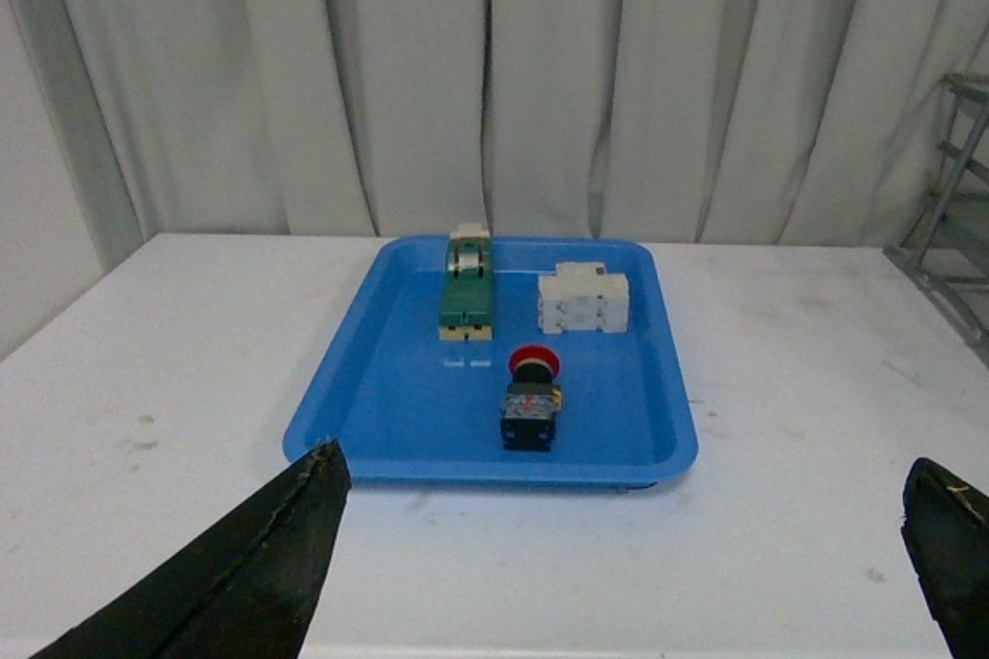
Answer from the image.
To reach the blue tray at (404, 401), the hand has to go left.
